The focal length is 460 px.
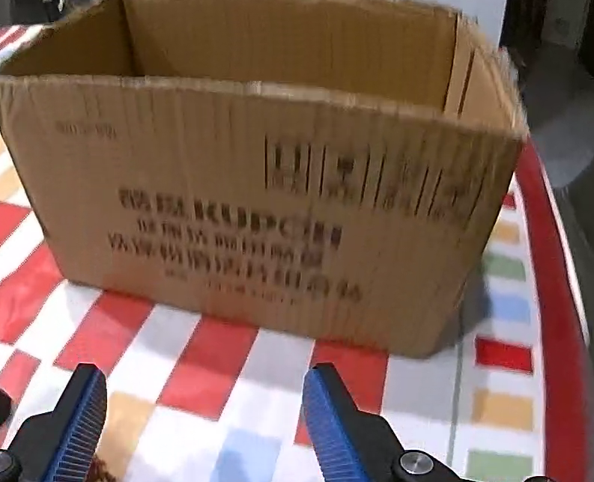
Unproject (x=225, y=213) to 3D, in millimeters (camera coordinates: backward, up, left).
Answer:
(-196, 12, 31)

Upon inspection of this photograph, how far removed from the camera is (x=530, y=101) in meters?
2.10

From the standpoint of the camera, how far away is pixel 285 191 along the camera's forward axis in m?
0.18

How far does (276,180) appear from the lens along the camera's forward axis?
177 millimetres

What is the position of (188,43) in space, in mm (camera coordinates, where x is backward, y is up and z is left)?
(-289, 136, 70)

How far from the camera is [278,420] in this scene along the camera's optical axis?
0.22m

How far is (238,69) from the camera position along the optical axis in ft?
0.98

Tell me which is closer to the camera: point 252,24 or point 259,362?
point 259,362

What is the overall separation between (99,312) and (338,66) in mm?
217

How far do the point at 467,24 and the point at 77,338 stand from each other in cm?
29.4

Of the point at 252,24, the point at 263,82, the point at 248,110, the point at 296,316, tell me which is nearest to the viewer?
the point at 248,110

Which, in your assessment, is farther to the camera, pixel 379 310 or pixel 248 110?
pixel 379 310

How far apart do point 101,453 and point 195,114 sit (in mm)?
171

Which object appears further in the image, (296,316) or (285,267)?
(296,316)

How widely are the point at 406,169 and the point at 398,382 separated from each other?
0.433 ft

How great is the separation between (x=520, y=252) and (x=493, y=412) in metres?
0.13

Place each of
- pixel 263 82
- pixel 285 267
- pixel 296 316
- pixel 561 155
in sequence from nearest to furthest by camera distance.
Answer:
pixel 285 267, pixel 296 316, pixel 263 82, pixel 561 155

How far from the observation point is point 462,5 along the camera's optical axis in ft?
3.89

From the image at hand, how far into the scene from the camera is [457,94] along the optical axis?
258mm

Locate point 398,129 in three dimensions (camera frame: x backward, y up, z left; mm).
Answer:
(-150, 37, -35)

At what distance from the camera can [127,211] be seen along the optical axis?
0.21 m

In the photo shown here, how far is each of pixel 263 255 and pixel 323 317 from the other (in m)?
0.05

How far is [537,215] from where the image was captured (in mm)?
346
